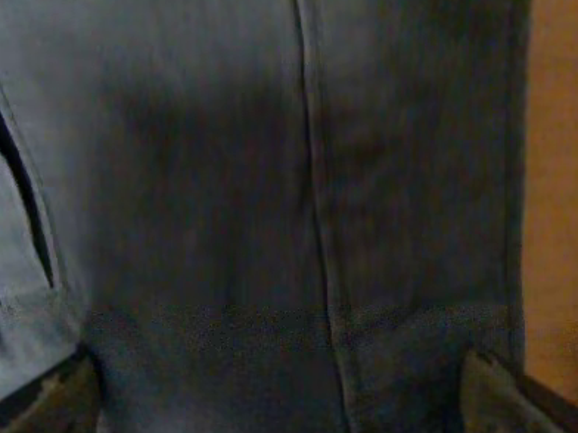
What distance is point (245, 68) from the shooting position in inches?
3.42

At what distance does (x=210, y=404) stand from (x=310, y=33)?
0.077 m

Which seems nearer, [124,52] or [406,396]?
[124,52]

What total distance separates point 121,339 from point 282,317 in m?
0.033

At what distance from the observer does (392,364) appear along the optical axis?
0.334 feet

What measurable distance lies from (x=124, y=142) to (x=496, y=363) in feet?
0.258

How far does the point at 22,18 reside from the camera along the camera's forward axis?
79mm

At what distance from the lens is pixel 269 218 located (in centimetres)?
9.4

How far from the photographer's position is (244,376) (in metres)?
0.100

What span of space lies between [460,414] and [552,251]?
39 millimetres

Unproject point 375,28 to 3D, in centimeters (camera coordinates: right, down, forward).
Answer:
(1.6, -3.5, 8.8)

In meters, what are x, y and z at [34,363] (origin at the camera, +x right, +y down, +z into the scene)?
(-0.051, 0.029, 0.093)

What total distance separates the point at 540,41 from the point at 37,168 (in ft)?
0.326

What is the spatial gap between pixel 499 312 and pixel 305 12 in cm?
7.2

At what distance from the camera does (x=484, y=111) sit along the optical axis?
96mm

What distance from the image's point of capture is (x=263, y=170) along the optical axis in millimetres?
92

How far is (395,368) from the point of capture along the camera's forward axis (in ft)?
0.335

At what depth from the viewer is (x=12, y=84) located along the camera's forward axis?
81mm

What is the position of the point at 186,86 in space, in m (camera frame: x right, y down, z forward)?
(-0.019, -0.024, 0.086)
